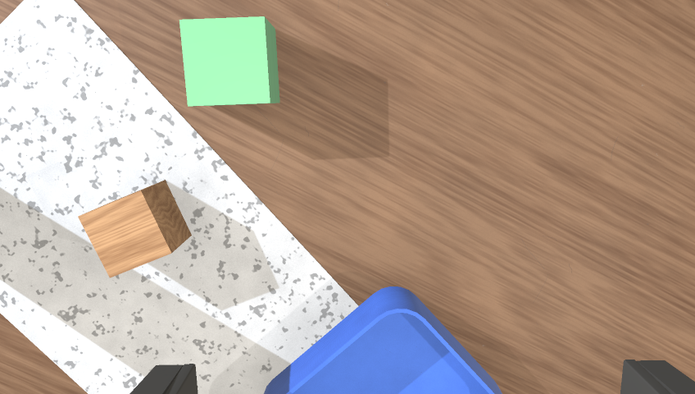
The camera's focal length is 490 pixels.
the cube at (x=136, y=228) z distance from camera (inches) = 12.3
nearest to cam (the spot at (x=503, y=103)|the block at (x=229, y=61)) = block at (x=229, y=61)
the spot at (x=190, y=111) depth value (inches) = 13.5
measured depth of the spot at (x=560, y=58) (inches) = 13.4
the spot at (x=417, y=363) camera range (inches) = 14.9
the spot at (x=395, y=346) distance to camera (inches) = 14.8
